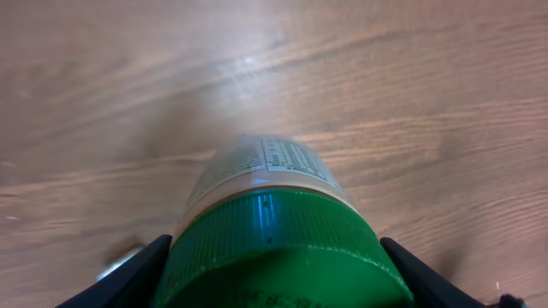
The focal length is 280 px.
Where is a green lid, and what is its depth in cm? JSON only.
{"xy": [280, 249], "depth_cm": 6.1}
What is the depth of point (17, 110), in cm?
29.6
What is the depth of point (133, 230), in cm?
34.4
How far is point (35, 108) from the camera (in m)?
0.299
